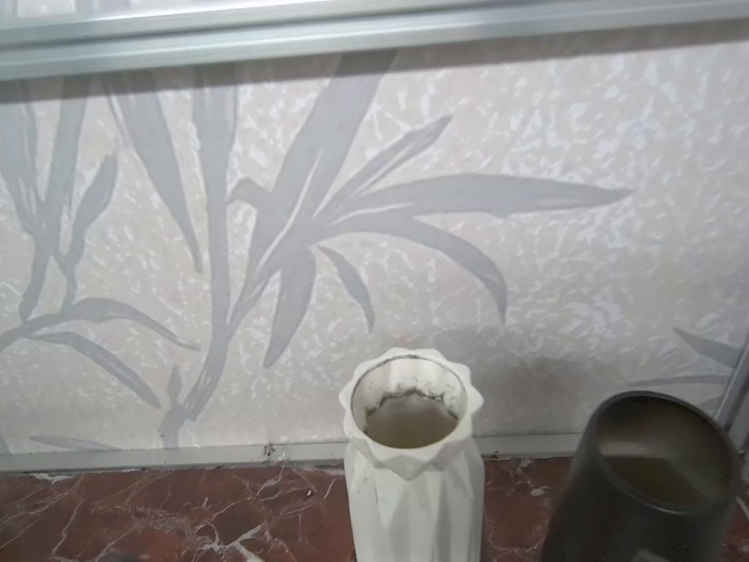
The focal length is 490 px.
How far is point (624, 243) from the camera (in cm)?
41.4
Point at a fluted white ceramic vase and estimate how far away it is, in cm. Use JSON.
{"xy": [414, 519], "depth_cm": 24.6}
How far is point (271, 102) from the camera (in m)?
0.359
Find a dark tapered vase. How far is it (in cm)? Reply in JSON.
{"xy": [635, 537], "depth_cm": 23.6}
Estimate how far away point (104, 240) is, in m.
0.426
